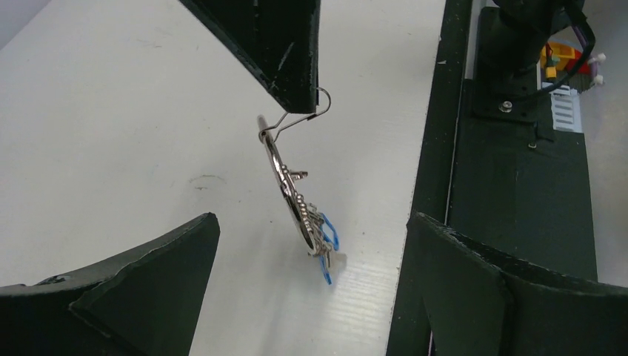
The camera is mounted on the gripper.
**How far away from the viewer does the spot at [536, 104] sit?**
About 36.4 cm.

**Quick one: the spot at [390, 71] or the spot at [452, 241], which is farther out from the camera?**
The spot at [390, 71].

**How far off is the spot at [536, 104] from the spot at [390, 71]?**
About 17.3 cm.

